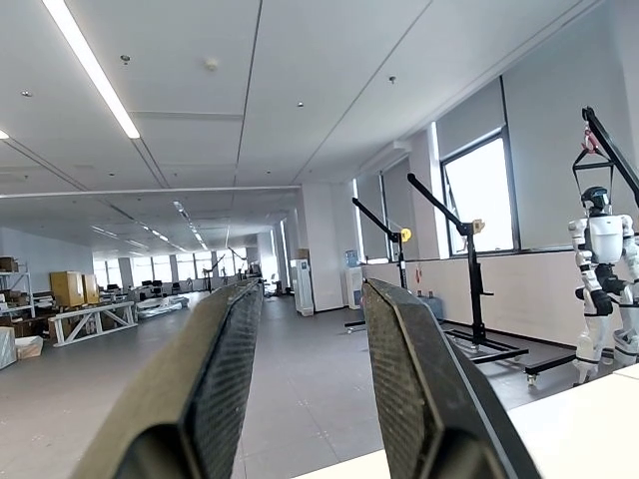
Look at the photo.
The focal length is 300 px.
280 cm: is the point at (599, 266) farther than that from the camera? no
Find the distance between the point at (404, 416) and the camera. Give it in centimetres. 6.4 cm
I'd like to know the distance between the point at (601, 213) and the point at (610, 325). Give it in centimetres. 65.9 cm
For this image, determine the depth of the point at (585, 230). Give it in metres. 1.724 m
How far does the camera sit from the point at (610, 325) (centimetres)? 175.8 cm
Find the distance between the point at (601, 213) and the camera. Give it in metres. 1.697 m
